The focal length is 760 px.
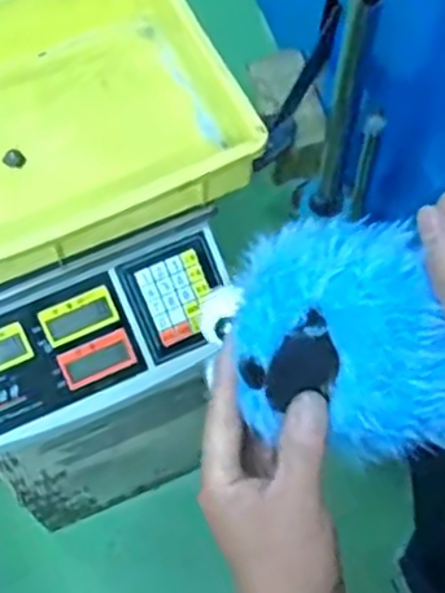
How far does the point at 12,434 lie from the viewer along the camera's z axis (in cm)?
62.9

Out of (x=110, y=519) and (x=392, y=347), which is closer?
(x=392, y=347)

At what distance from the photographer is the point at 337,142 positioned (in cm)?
105.6

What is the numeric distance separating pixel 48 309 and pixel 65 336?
2.7 cm

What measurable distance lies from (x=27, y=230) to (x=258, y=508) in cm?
32.8

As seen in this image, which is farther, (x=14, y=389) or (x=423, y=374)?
(x=14, y=389)

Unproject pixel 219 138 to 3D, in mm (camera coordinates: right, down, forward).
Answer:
(-3, -133, 670)

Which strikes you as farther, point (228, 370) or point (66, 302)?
point (66, 302)

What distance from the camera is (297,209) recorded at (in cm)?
115.7

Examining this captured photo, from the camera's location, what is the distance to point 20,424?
2.055ft

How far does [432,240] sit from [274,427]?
12.7 cm

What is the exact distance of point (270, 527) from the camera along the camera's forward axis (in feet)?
1.262

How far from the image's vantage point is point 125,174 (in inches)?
25.64

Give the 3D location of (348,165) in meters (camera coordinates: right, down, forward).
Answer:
(0.168, -0.173, 1.061)

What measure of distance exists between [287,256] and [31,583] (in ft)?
2.295

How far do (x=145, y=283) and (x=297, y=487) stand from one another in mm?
300

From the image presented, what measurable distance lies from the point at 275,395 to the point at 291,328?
0.114ft

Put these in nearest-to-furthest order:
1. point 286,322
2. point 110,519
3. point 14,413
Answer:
point 286,322, point 14,413, point 110,519

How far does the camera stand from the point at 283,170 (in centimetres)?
125.8

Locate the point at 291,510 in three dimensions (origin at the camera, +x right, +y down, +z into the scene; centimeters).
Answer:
(3.6, 11.1, 38.5)

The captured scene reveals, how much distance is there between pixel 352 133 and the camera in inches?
41.10

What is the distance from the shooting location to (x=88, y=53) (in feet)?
2.291

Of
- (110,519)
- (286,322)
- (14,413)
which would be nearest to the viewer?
(286,322)
